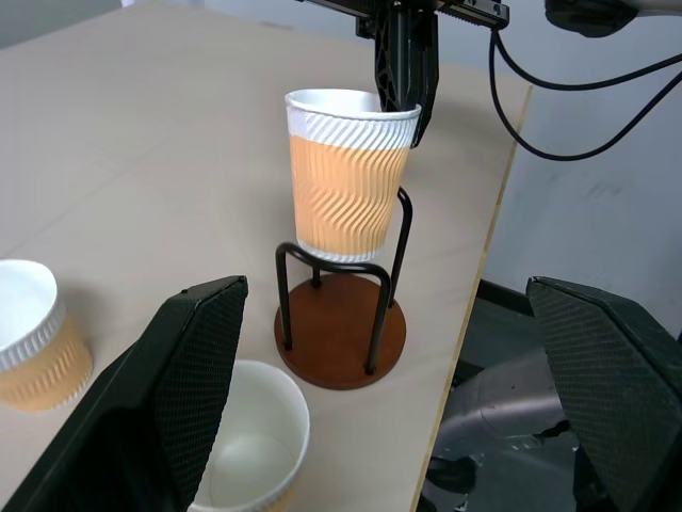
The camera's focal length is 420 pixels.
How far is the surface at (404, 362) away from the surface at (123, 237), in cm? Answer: Approximately 28.0 cm.
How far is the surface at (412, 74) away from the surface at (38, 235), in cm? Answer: Approximately 37.1 cm.
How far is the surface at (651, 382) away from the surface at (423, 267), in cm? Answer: Approximately 31.8 cm.
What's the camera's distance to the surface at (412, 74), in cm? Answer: That's 22.3 cm.
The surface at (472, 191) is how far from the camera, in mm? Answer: I'd say 450 mm.
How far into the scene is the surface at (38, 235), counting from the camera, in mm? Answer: About 390 mm.
